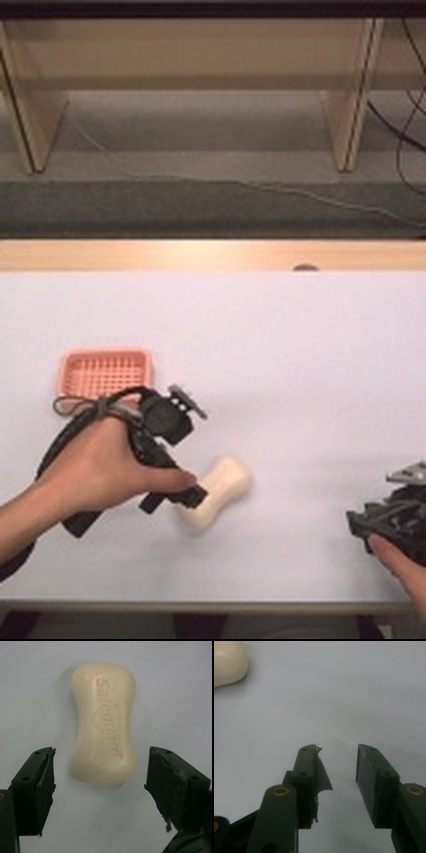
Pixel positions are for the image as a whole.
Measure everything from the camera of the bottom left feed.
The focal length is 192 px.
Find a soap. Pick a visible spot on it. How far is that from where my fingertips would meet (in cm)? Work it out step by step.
Where the fingertips would meet: pixel (102, 759), depth ≈ 11.4 cm
Soap: pixel (103, 722), depth ≈ 13.8 cm
Forward = object depth - fingertip depth = 13.8 - 11.4 = 2.4 cm
Right of the fingertips ≈ 0.3 cm
Down from the fingertips ≈ -2.5 cm
Straight-line distance = sqrt(forward^2 + right^2 + down^2) = sqrt(2.4^2 + 0.3^2 + (-2.5)^2) = 3.5 cm
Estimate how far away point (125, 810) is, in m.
0.171
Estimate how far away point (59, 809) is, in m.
0.161
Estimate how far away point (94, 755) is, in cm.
13.7
